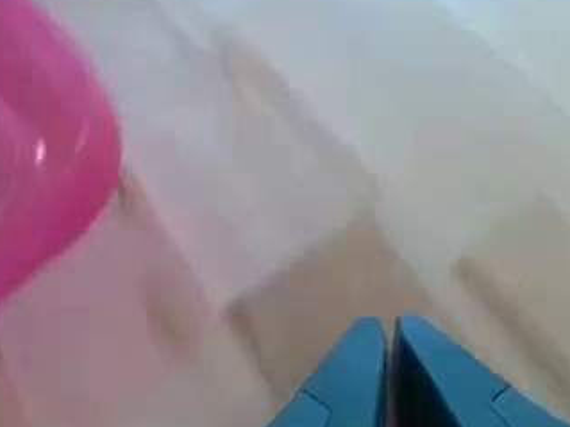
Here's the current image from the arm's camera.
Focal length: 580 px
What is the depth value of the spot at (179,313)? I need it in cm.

11.9 cm

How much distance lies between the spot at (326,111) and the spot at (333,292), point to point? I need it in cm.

4.4 cm

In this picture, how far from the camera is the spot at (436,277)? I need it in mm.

112 mm

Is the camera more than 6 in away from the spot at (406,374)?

no

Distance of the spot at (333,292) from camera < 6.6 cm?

no

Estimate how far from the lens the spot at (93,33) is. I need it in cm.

16.1 cm

